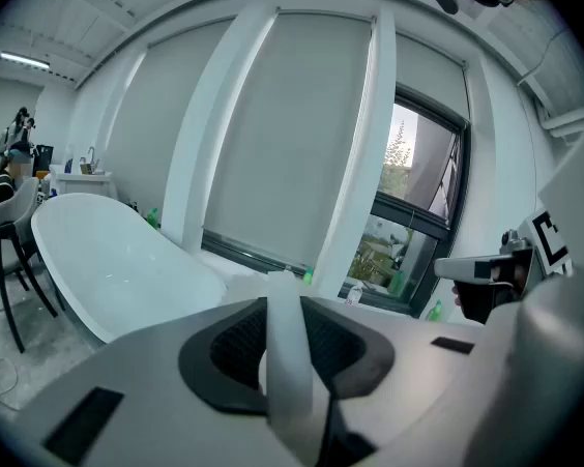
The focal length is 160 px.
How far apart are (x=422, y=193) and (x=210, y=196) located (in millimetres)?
1401

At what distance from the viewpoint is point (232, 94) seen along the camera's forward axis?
0.699 metres

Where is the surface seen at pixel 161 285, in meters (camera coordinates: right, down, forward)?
(-0.731, 0.307, 0.697)

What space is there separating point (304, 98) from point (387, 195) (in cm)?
72.8

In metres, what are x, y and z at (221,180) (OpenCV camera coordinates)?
(-0.423, -0.315, 0.845)

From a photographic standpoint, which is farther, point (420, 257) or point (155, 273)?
point (420, 257)

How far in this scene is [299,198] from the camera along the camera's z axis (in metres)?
0.804

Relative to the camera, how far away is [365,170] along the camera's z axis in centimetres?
57.5

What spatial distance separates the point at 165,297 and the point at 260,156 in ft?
3.157

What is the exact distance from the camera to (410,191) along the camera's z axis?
91.3cm

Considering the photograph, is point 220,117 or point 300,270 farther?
point 300,270

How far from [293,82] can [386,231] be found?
1.259 meters

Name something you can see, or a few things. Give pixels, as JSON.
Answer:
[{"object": "bathtub", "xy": [124, 260]}]

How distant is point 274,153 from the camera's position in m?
0.780

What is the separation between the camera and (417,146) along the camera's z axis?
0.835 m

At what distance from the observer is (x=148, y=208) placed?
955 mm

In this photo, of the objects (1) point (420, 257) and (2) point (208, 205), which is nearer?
(2) point (208, 205)

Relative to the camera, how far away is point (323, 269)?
28.44 inches
